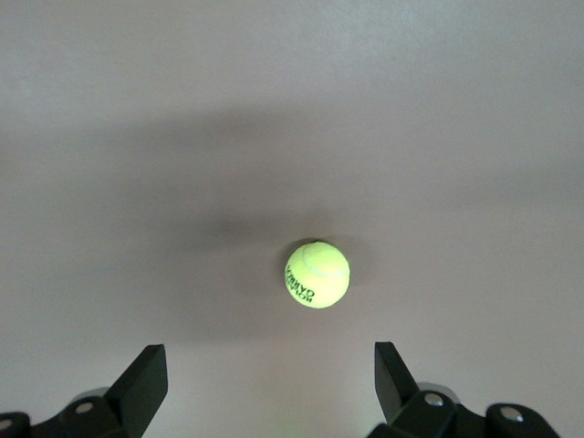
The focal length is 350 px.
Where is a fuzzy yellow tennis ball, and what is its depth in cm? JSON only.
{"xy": [317, 268], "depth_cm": 34.9}
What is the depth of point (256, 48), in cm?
31.9
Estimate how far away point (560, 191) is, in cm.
36.7
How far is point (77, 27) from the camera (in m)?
0.314
